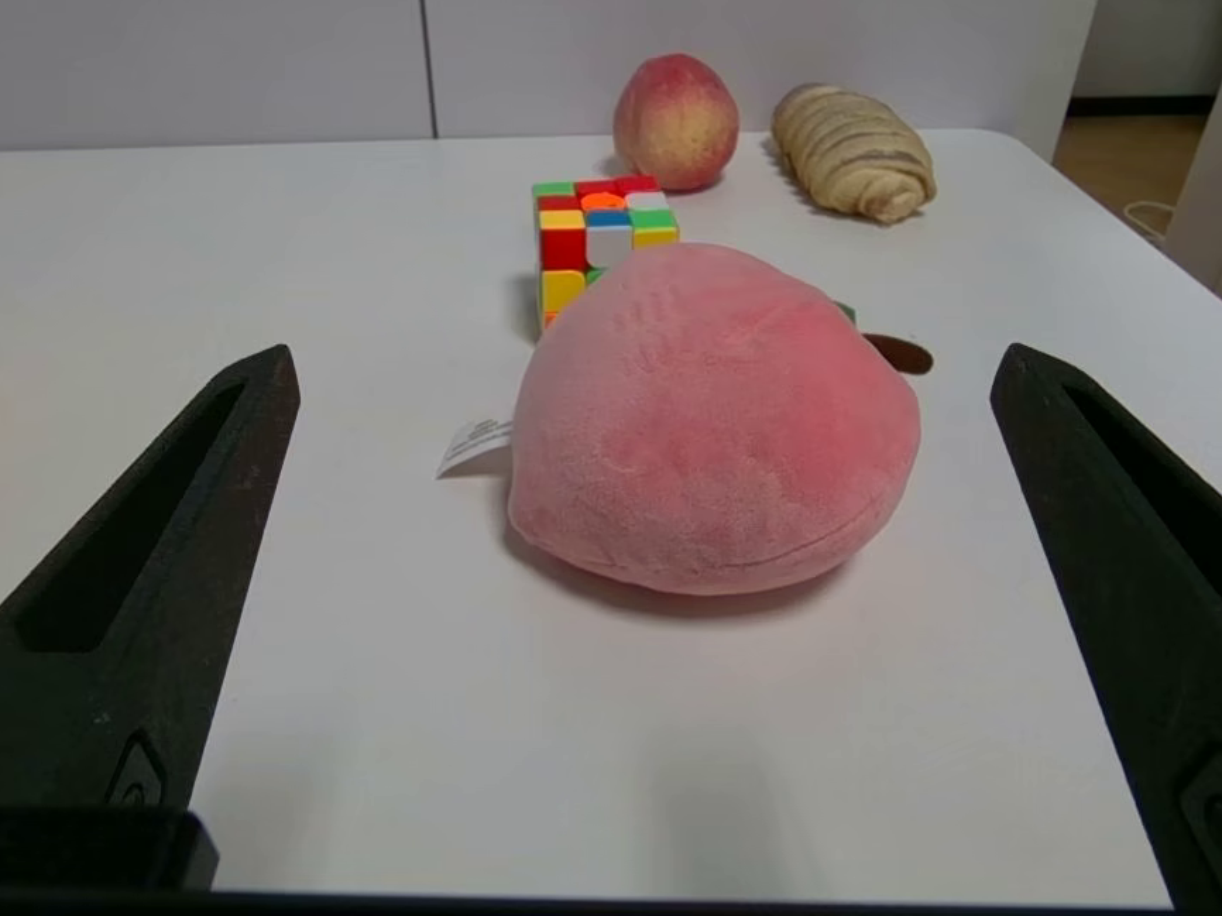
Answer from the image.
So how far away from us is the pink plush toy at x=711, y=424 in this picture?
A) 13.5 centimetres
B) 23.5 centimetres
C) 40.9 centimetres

B)

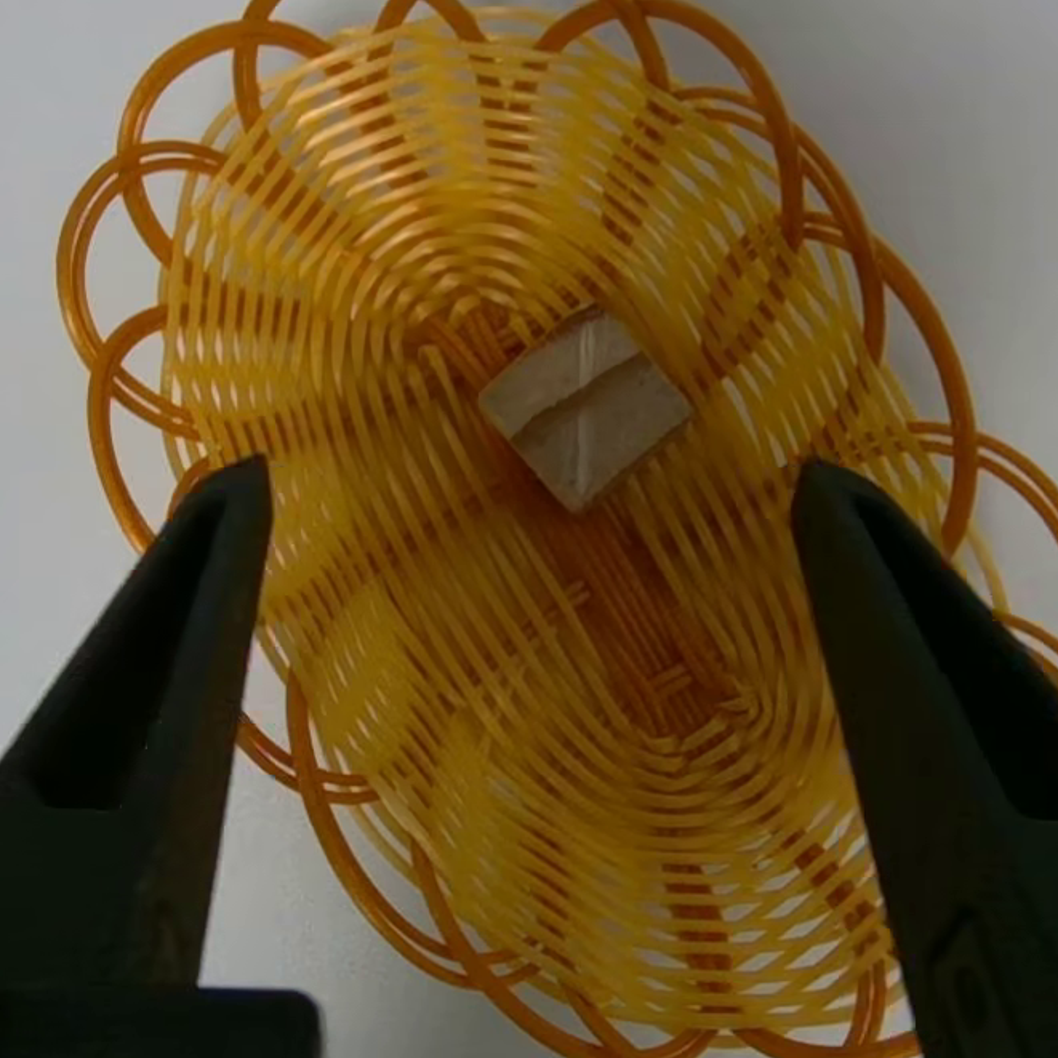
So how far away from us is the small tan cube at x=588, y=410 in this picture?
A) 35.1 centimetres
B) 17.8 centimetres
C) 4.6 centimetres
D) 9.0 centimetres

B)

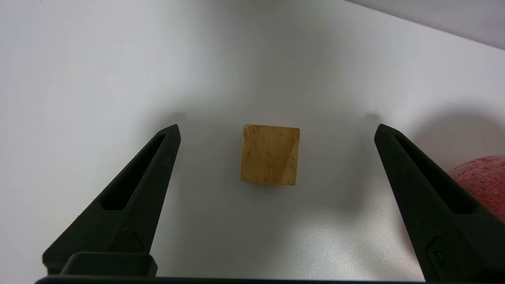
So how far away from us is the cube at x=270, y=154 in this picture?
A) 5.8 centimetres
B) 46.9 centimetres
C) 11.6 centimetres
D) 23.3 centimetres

C)

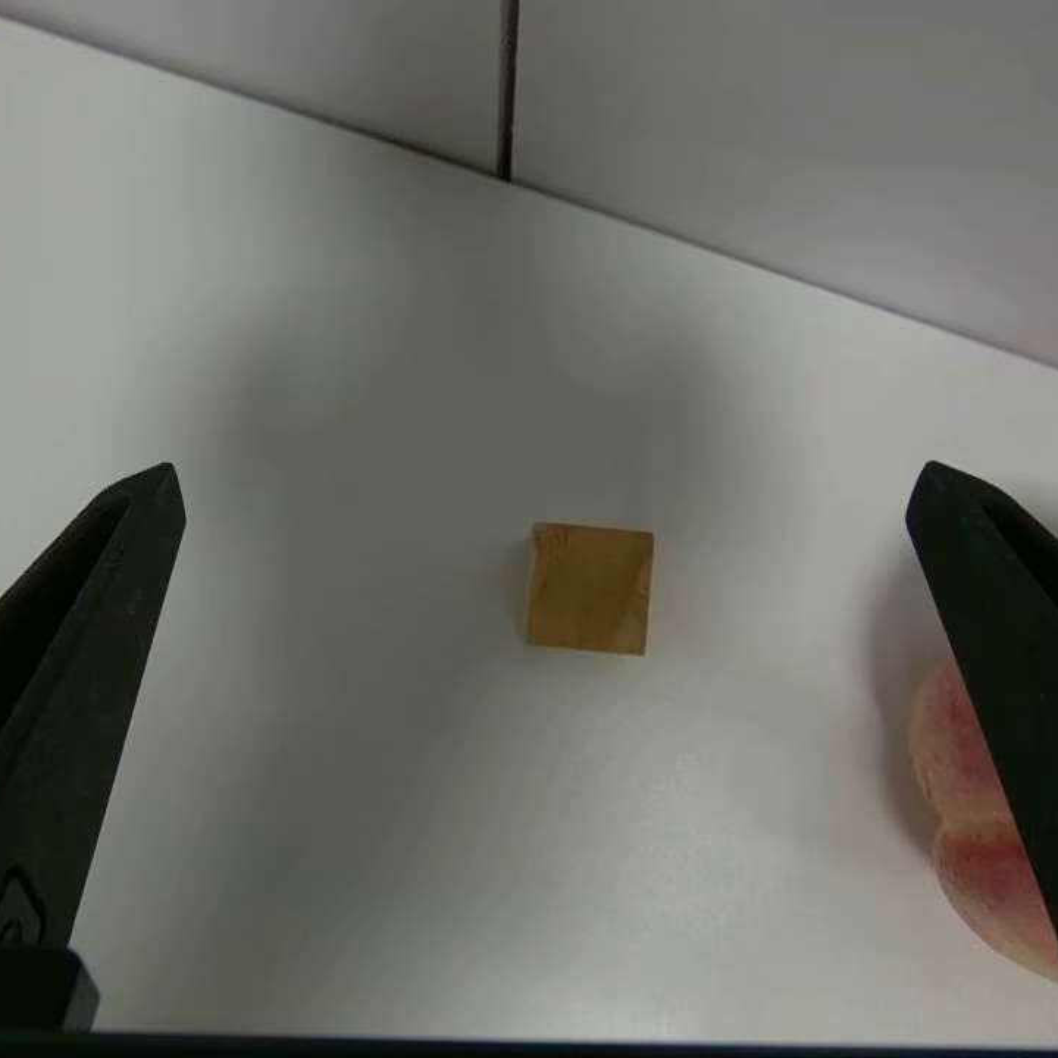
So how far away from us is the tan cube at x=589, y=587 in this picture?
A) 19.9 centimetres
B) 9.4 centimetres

A)

